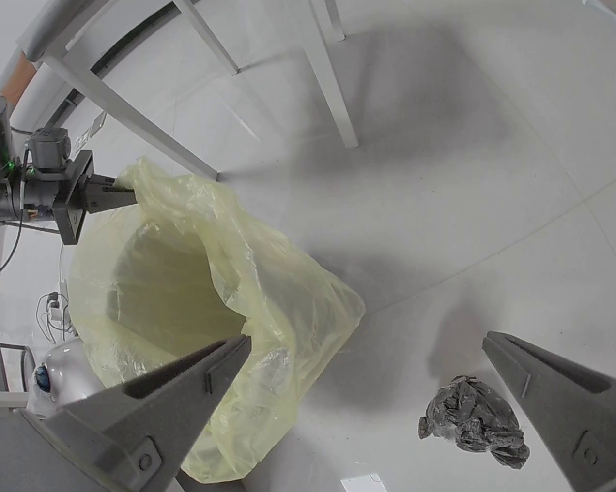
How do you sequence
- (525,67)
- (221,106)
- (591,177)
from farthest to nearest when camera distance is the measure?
1. (221,106)
2. (525,67)
3. (591,177)

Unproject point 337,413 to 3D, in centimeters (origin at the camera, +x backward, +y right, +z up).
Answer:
(-37.2, 3.6, -27.4)

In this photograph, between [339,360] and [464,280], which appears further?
[339,360]

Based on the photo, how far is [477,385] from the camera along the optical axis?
233mm

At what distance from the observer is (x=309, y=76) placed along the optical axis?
541 mm

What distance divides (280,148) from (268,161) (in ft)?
0.122

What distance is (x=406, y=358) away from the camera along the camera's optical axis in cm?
34.8

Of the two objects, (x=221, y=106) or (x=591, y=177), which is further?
(x=221, y=106)

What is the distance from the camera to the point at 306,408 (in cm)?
39.2

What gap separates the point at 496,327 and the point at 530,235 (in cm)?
15.7

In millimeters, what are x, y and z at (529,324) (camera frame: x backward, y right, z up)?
(-279, 322, -132)

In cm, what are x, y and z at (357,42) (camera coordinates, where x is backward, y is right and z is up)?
(-51.3, 10.4, 52.3)

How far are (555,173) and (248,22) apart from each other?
3.571 feet

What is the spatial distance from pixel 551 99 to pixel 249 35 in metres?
0.930

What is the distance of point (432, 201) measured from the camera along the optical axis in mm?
372

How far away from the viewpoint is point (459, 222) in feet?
1.146

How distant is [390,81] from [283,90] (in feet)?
0.870

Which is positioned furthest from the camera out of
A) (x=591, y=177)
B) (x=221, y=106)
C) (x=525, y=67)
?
(x=221, y=106)

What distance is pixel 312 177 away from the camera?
47.1cm

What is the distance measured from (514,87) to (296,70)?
0.527 metres

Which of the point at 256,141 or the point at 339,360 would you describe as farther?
the point at 256,141

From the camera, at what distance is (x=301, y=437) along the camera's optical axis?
1.262 feet

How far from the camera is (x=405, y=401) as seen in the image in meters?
0.335
